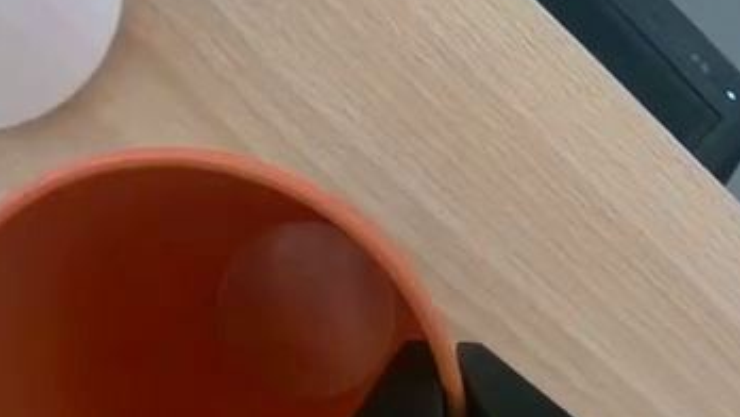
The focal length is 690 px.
Operator: What's the straight distance from point column 205, row 64 over to point column 124, row 326 (meters)?
Robot: Approximately 0.102 m.
Operator: From the camera, how far is point column 24, row 3 (meters)?
Robot: Approximately 0.157 m.
Operator: Less than 0.27 m between the lens and point column 685, row 226?
Robot: Yes.
Operator: Is point column 268, row 13 more than 0.4 m from where the picture was taken?
Robot: No.
Operator: Report the depth value at point column 205, row 64. (Unit: meters)
Robot: Approximately 0.216 m.
Operator: I'd like the distance from the camera to point column 190, row 409. (Unit: meters)
Robot: Approximately 0.149 m.
